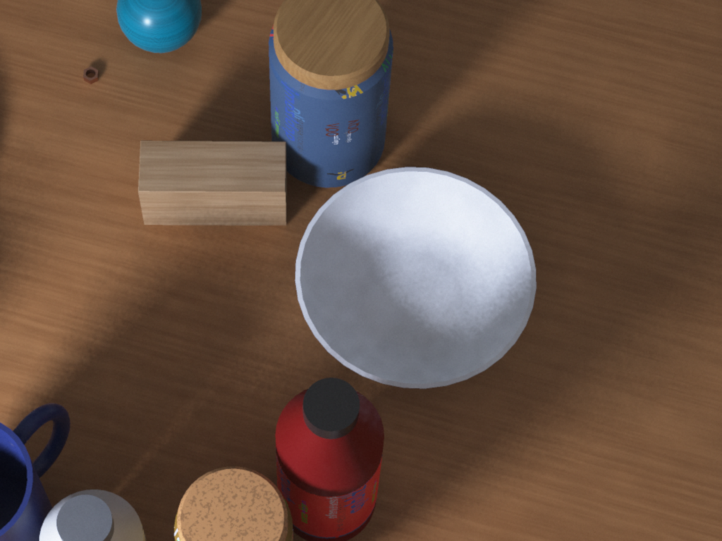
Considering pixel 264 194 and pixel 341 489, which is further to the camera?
pixel 264 194

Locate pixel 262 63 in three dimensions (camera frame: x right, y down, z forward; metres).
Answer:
(-0.067, -0.141, 1.235)

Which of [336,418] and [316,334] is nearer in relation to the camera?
[336,418]

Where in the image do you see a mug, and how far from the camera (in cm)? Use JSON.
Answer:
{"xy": [17, 474], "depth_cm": 109.3}

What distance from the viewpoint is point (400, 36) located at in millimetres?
1247

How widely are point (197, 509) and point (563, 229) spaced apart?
0.345m

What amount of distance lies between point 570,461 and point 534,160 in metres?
0.210

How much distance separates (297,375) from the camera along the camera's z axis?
45.09 inches

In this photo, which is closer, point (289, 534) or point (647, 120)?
point (289, 534)

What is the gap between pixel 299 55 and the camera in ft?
3.517

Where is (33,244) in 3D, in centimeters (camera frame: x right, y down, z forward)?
(-21.2, -1.7, 117.6)

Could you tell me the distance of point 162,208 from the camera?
116.2 centimetres

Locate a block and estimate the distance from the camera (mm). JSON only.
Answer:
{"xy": [213, 182], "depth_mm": 1142}

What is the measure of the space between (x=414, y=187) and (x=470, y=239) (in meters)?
0.050

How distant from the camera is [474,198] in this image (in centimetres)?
116.2

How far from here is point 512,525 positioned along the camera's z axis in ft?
3.644

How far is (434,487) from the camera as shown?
1119 mm

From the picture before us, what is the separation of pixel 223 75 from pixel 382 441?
0.338 meters

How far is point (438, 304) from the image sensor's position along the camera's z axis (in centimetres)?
116.3
